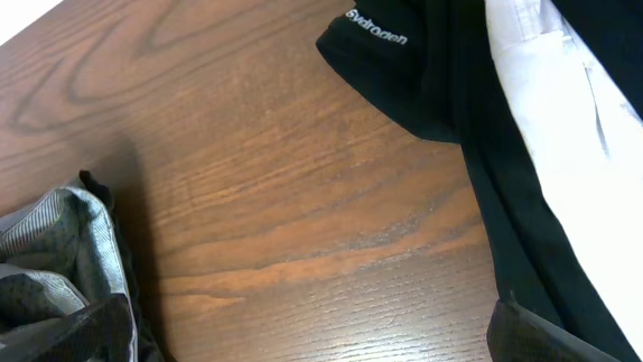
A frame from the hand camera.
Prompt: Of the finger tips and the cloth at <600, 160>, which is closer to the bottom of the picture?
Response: the finger tips

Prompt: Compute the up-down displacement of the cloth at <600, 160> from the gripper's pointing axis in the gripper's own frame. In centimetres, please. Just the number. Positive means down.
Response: -0.8

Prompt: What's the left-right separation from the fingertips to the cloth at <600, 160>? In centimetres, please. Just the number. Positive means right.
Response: +15.1

